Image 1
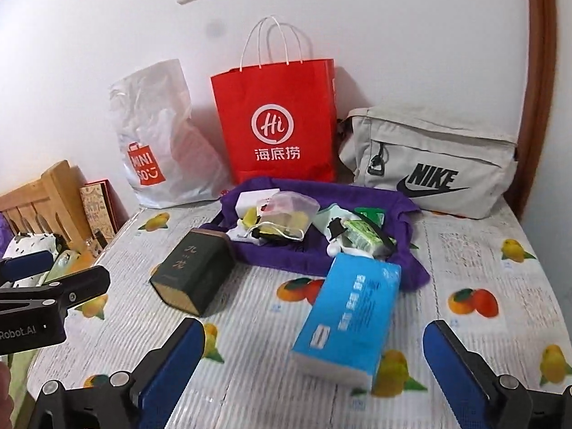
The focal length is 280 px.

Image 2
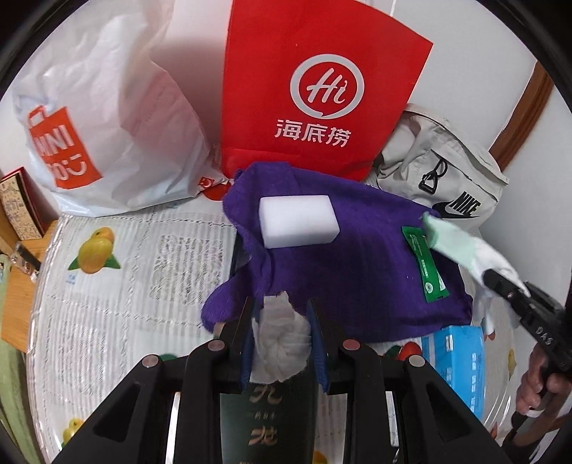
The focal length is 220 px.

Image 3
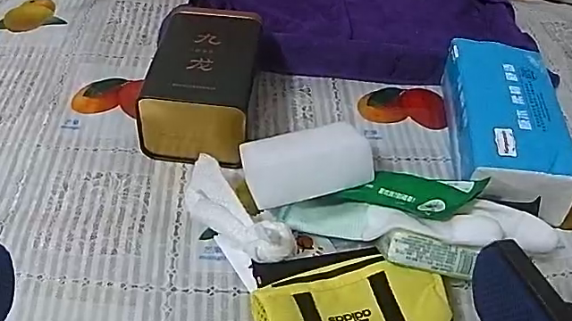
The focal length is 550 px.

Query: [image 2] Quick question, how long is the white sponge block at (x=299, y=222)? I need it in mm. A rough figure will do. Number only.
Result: 84
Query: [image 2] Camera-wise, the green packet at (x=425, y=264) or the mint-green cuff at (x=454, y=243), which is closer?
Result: mint-green cuff
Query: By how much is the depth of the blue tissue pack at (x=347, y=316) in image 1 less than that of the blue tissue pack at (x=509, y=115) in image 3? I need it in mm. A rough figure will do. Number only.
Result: 82
